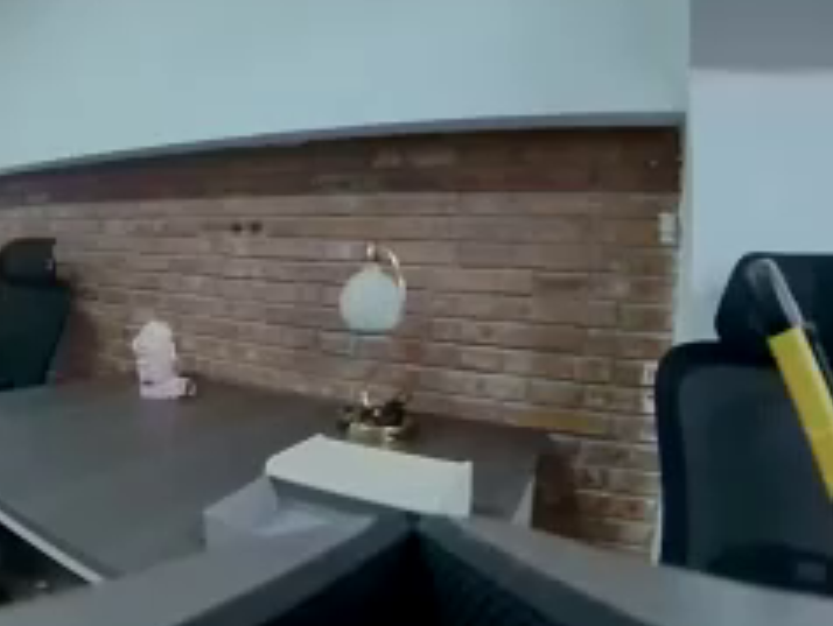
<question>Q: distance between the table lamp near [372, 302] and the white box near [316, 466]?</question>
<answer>44.1 cm.</answer>
